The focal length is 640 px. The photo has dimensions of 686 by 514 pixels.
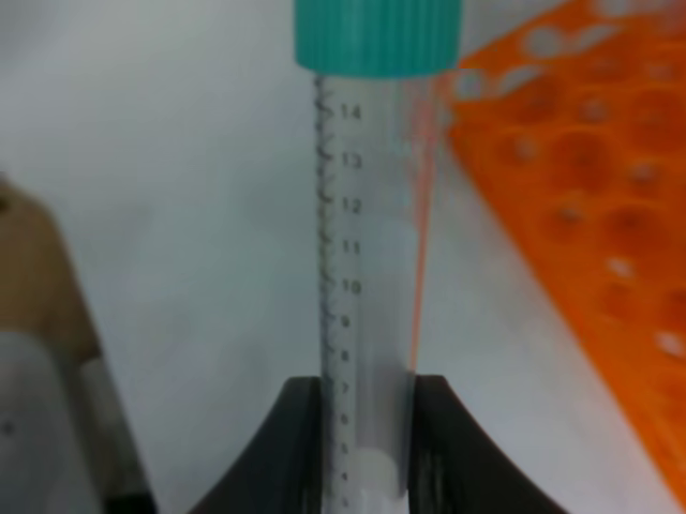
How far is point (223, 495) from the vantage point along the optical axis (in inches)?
3.12

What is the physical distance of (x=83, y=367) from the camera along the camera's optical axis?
1.758 feet

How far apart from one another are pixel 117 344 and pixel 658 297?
24.9cm

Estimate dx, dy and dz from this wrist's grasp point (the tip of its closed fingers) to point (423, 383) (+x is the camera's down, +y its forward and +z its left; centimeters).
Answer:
(-0.9, -0.7, -1.0)

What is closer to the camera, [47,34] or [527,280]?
[527,280]

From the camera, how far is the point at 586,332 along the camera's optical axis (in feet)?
0.831

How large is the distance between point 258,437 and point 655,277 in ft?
0.649

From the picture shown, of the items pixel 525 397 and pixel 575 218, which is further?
pixel 525 397

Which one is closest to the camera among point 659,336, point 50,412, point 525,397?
point 659,336

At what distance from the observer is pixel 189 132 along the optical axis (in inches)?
13.66

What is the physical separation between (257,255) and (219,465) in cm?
10.2

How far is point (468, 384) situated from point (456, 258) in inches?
2.31

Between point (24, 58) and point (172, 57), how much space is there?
9.3 centimetres

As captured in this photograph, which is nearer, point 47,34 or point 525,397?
point 525,397

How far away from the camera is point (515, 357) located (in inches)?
11.79

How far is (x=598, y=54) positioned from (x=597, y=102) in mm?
23

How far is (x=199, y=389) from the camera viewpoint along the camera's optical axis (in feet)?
1.036

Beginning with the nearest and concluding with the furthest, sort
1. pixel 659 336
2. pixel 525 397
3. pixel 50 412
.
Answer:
pixel 659 336
pixel 525 397
pixel 50 412

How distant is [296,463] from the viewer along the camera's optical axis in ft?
0.284

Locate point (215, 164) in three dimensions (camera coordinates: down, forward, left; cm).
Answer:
(-5.1, 34.0, 6.6)

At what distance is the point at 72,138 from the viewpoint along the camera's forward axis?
36.1 cm

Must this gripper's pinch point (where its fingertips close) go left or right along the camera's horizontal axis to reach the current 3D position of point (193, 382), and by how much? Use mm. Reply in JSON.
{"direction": "left", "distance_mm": 77}

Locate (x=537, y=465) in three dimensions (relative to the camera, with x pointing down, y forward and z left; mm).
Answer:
(90, 286, -87)

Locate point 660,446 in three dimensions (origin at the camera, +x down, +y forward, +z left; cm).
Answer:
(6.7, 23.7, -11.6)

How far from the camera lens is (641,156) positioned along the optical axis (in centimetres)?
24.1

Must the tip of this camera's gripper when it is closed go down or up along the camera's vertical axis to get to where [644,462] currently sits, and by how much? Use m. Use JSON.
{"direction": "down", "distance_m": 0.055}

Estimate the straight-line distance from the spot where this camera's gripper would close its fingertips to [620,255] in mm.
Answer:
159
